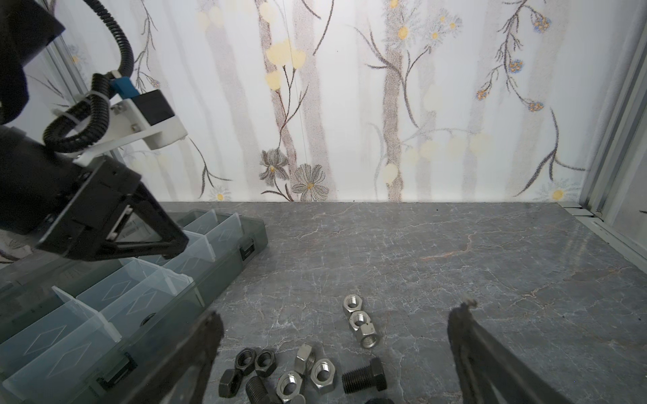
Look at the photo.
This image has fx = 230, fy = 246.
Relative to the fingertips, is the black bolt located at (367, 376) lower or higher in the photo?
Lower.

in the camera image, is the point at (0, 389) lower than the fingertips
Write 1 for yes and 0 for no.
1.

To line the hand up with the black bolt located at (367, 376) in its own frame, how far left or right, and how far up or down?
Right: 1.4in and down: 6.1in.

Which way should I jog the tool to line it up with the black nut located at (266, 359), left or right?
Left.

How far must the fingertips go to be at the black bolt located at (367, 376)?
6.7in.

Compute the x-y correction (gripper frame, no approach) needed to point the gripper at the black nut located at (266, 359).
Left: 2.9in and down: 7.2in.

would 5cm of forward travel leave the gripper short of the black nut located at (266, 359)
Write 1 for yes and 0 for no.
1

